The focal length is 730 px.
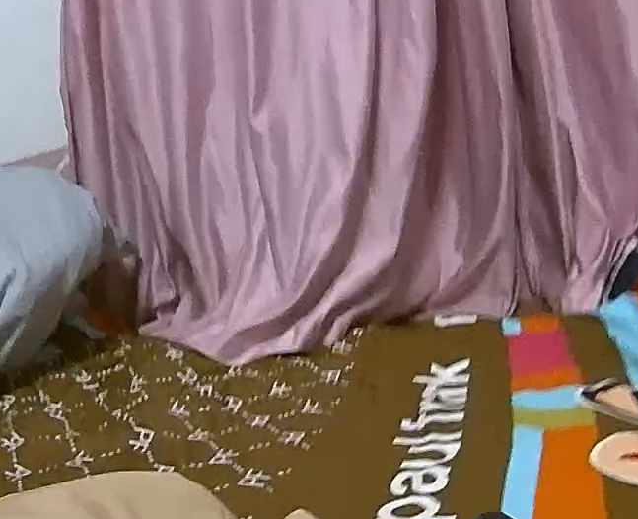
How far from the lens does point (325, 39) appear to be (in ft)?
4.045

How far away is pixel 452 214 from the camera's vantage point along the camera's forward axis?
133.4cm

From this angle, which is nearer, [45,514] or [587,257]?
[45,514]

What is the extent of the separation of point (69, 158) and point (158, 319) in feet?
1.348

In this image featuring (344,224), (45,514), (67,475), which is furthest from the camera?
(344,224)

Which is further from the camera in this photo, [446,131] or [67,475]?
[446,131]

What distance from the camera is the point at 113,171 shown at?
1472 mm

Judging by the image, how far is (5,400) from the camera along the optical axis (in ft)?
3.269

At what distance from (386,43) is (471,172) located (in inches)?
10.92

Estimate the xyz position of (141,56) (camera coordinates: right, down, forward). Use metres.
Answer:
(-0.340, -0.405, 1.393)

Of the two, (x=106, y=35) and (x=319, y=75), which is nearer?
(x=319, y=75)

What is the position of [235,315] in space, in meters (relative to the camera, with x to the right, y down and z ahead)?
(-0.132, 0.088, 1.164)

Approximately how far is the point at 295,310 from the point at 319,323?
4.6 centimetres

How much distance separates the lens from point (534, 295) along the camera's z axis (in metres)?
1.344

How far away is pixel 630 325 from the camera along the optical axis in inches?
38.80

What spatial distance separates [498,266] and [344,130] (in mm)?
380

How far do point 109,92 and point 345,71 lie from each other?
52.7 cm

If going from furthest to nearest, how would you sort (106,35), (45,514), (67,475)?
1. (106,35)
2. (67,475)
3. (45,514)

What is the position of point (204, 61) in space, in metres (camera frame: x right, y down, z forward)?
(-0.210, -0.378, 1.362)

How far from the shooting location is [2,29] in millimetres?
1588

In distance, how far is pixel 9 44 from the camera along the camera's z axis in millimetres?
1587

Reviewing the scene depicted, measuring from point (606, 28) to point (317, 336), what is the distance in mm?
809

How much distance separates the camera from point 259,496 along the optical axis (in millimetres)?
650
